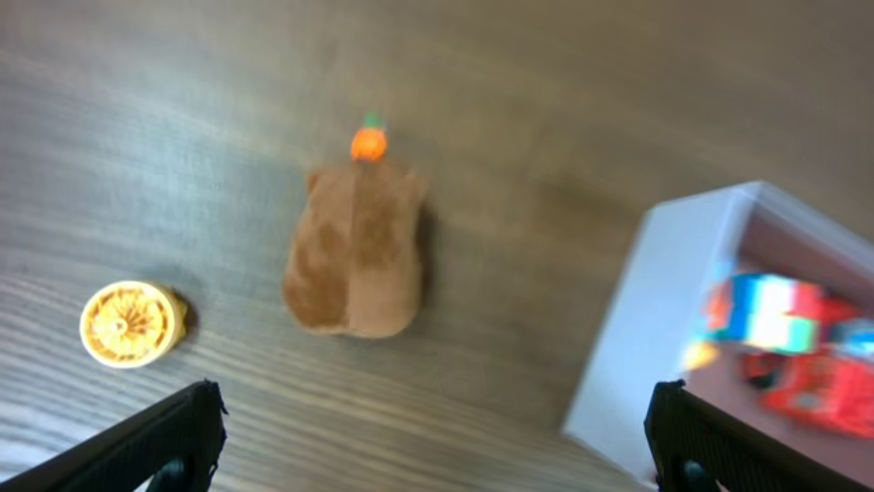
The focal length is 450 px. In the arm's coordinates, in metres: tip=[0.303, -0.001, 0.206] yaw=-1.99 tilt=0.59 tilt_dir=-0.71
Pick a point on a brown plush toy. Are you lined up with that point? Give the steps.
Brown plush toy: at (353, 271)
Spot straight below the gripper: (383, 336)
Offset right in the image ≈ -0.017 m
Offset up in the image ≈ 0.034 m
Image right, in the arm's axes = (cos(yaw), sin(yaw)) = (cos(-1.99), sin(-1.99)) = (-0.407, -0.913)
Image up, in the arm's axes = (-sin(yaw), cos(yaw)) = (0.913, -0.407)
Move = offset right × image right + offset up × image up = -0.017 × (-0.407, -0.913) + 0.034 × (0.913, -0.407) = (0.038, 0.002) m
Target = tip + move = (0.303, -0.001) + (0.038, 0.002) = (0.341, 0.001) m
Length of the move = √(0.038² + 0.002²) = 0.038 m
Lined up (within 0.02 m)? 0.038 ≥ 0.02, so no
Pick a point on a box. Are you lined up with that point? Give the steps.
Box: at (735, 223)
Spot straight below the gripper: (383, 336)
Offset right in the image ≈ 0.210 m
Offset up in the image ≈ 0.069 m
Image right, in the arm's axes = (cos(yaw), sin(yaw)) = (cos(-1.99), sin(-1.99)) = (-0.407, -0.913)
Image up, in the arm's axes = (-sin(yaw), cos(yaw)) = (0.913, -0.407)
Move = offset right × image right + offset up × image up = 0.210 × (-0.407, -0.913) + 0.069 × (0.913, -0.407) = (-0.022, -0.220) m
Target = tip + move = (0.303, -0.001) + (-0.022, -0.220) = (0.281, -0.221) m
Length of the move = √((-0.022)² + (-0.220)²) = 0.221 m
Lined up (within 0.02 m)? 0.221 ≥ 0.02, so no
